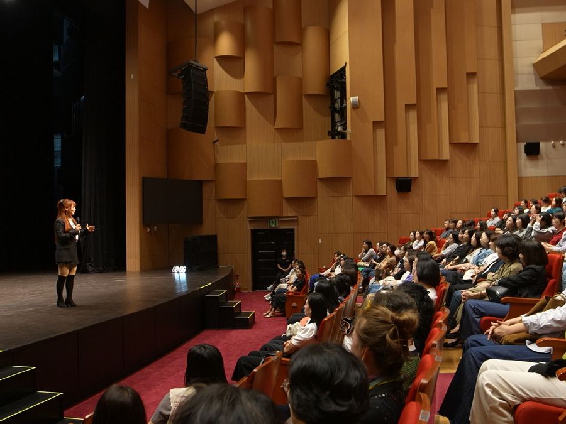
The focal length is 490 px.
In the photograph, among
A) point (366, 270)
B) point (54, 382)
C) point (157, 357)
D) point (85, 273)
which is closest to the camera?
point (54, 382)

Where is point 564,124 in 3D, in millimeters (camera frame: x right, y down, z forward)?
(6215, -1945, 10597)

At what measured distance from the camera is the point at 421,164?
34.5 ft

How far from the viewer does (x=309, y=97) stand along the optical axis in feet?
37.0

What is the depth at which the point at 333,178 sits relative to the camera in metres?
10.5

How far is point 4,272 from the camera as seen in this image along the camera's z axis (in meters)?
9.77

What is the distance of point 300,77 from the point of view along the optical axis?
11.3 meters

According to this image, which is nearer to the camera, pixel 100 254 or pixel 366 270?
pixel 366 270

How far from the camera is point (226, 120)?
36.0 ft

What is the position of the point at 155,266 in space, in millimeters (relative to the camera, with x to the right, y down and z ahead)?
(-2643, 1119, 10306)

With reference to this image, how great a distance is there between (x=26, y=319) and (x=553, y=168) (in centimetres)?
1050

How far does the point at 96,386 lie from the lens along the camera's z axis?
4.00 meters

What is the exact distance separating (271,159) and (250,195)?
91 cm

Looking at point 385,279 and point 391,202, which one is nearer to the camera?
point 385,279

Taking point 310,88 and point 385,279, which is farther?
point 310,88

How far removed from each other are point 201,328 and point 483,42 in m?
8.70

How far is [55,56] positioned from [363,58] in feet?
23.8

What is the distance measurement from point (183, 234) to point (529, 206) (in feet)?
23.3

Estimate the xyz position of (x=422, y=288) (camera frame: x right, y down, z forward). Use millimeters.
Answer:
(850, 468, 2964)

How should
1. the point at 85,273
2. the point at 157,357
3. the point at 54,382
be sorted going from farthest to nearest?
1. the point at 85,273
2. the point at 157,357
3. the point at 54,382

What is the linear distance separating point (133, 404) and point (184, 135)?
31.2ft

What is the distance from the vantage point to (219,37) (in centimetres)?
1093

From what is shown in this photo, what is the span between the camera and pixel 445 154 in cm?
1037
